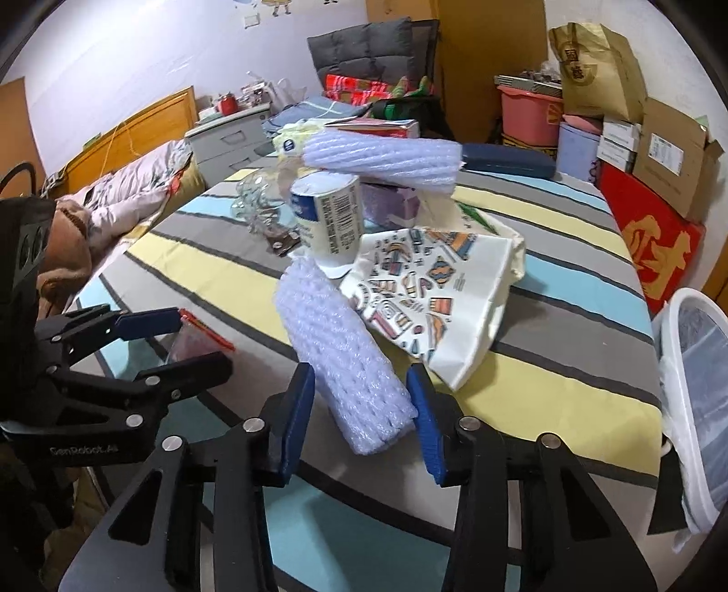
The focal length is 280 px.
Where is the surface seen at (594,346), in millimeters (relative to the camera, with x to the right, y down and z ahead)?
(146, 27, 125)

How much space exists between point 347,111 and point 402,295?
80.2 centimetres

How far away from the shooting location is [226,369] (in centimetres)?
13.3

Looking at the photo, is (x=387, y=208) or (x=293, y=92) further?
(x=293, y=92)

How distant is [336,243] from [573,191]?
0.326m

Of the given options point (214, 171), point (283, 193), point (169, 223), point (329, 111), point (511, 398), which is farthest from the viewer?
point (214, 171)

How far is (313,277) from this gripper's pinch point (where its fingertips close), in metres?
0.056

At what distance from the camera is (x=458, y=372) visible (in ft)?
0.375

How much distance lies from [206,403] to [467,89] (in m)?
1.110

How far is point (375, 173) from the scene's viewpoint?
0.557 ft

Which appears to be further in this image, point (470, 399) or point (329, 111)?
point (329, 111)

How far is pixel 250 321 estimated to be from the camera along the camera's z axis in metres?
0.175

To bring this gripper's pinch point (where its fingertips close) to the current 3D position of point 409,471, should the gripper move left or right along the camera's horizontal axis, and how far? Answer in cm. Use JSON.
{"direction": "right", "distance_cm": 2.1}

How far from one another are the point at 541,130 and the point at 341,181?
0.954 m

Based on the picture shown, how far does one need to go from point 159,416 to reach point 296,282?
0.309 ft

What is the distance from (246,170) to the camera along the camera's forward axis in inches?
16.41

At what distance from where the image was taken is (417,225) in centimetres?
20.7

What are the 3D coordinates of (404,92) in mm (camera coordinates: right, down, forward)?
(128, -563, 590)

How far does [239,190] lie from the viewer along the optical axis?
0.198 meters

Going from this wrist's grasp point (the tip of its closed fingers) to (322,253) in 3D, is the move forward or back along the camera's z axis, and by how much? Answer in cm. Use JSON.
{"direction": "forward", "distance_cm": 6.7}

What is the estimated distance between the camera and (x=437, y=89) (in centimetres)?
71.6

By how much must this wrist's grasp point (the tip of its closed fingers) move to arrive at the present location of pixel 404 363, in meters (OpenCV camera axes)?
(0.024, -0.005, 0.012)

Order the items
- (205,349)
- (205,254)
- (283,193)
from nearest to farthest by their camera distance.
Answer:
(205,349)
(283,193)
(205,254)

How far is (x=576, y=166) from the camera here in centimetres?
62.2

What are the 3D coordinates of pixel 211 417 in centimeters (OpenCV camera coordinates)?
(-7.8, 6.2, 12.7)

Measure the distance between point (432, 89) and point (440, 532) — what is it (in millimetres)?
892

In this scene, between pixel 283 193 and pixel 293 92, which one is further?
pixel 293 92
